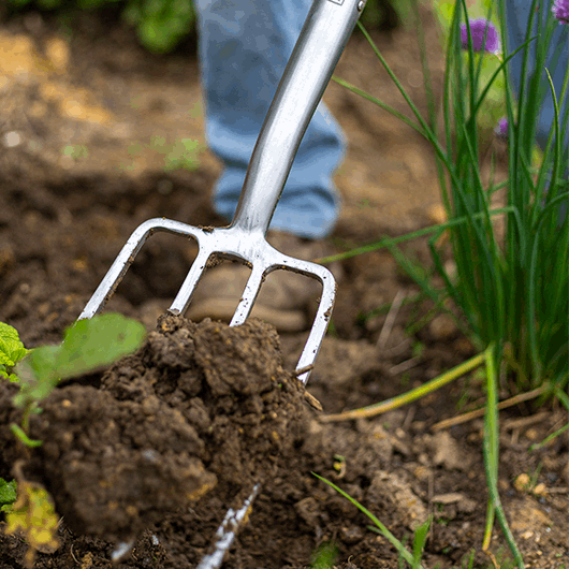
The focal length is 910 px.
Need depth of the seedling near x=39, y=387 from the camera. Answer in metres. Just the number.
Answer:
0.650
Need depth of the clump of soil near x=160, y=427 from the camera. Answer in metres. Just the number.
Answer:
0.663
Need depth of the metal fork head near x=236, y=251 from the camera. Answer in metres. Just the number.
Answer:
0.808
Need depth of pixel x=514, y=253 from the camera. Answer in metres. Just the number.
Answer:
0.899
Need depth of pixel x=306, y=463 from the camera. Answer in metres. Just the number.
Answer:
0.922
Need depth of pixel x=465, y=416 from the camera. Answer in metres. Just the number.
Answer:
1.011
